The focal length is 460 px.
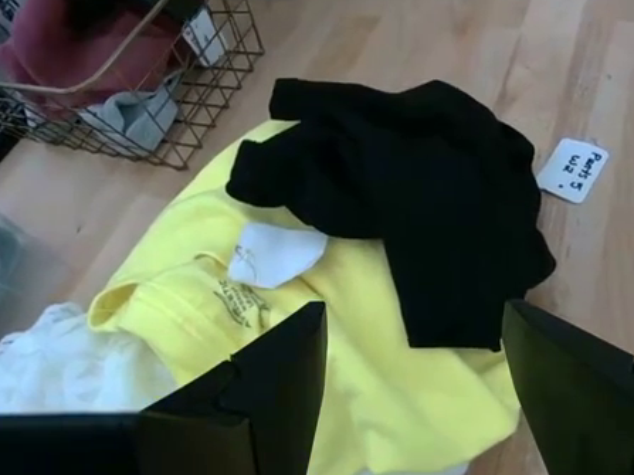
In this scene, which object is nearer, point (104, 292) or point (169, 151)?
point (104, 292)

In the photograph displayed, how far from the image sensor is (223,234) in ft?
0.86

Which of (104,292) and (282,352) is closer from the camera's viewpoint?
(282,352)

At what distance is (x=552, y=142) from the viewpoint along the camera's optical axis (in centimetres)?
31.7

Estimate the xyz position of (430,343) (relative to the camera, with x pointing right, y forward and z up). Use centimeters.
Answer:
(5.0, 19.9, -4.7)

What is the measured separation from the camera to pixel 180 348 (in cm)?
23.6

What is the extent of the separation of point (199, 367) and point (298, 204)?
95 millimetres

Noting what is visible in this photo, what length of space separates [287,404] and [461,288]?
0.15 meters

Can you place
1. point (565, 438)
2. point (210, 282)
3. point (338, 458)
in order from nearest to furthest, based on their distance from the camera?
1. point (565, 438)
2. point (338, 458)
3. point (210, 282)

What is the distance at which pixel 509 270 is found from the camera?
0.685ft

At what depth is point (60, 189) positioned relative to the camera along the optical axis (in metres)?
0.47

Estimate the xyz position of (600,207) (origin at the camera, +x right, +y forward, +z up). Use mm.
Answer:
(186, 281, 20)

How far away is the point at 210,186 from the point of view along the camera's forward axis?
12.33 inches

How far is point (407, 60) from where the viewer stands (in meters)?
0.41

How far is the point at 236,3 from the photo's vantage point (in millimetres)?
552

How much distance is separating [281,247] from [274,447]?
0.17 metres

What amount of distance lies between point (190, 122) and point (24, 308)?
213 mm

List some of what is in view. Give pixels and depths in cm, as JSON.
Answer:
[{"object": "white tag", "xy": [575, 170], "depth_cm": 29.9}]
